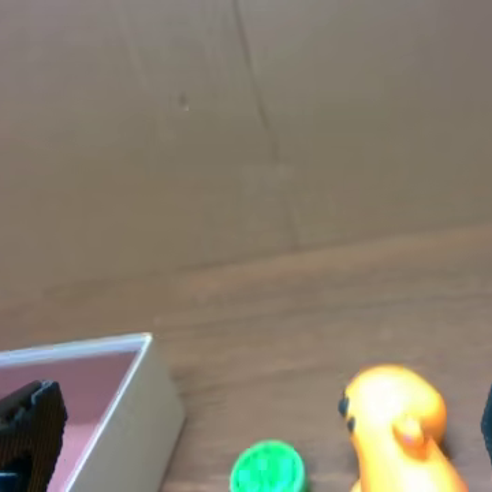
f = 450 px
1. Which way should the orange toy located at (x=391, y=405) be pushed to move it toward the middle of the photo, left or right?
left
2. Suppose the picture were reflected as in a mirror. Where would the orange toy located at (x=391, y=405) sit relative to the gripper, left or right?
left
